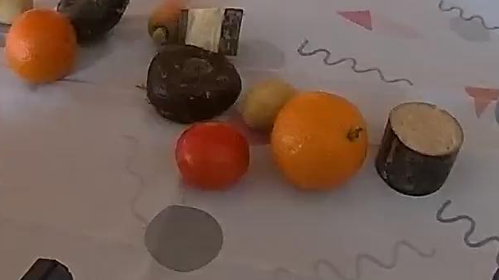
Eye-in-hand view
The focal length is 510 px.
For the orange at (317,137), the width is 3.9 centimeters.
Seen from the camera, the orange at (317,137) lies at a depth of 19.4 centimeters.
